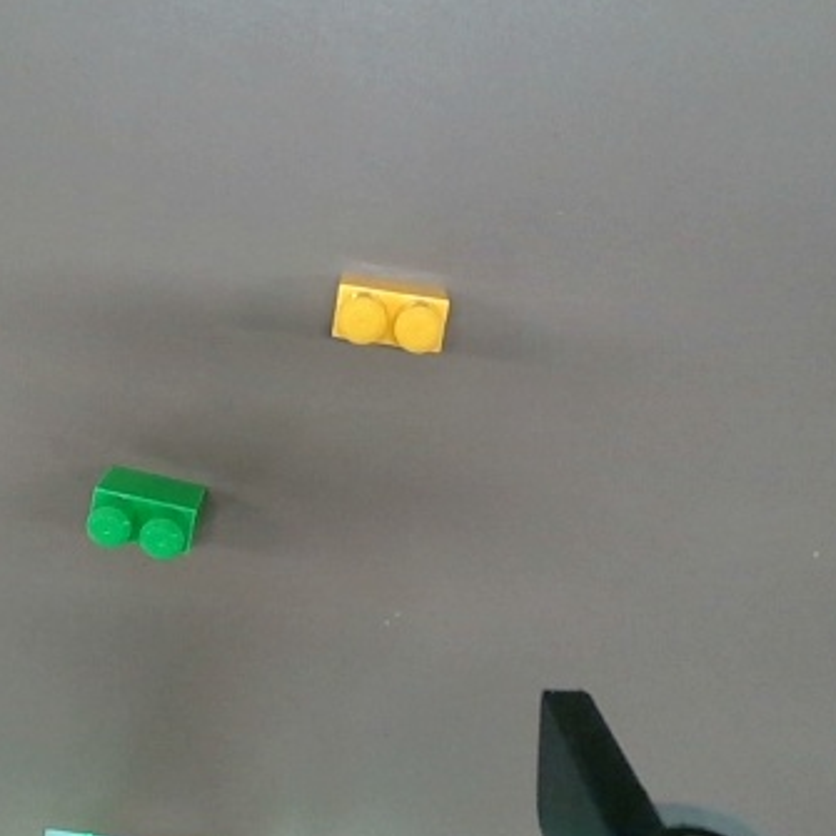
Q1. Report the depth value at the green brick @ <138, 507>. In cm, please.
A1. That's 58.5 centimeters.

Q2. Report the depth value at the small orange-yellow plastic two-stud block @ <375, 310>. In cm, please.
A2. That's 54.4 centimeters.

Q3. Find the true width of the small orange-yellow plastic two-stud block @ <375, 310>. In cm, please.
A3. It's about 3.9 centimeters across.

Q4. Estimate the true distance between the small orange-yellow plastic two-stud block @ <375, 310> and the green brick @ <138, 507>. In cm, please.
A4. Around 18.8 centimeters.

